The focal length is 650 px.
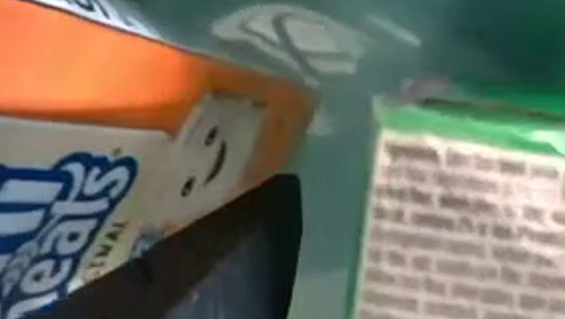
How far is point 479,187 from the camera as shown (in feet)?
0.279

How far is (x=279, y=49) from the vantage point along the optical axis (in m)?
0.158

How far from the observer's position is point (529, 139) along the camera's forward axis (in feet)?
0.274

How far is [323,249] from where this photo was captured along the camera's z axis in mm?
168

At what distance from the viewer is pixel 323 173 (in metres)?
0.164

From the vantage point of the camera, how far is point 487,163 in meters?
0.085

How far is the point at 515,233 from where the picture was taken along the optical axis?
84 millimetres

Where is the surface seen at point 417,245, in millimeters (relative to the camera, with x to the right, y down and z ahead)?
(18, 12, 88)

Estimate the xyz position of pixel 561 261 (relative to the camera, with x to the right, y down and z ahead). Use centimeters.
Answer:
(3.7, 1.4, 8.3)

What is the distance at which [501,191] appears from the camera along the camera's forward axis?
0.084 metres

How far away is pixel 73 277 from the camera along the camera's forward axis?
10.4 cm

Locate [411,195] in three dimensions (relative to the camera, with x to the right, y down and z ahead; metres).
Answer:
(0.018, 0.005, 0.087)
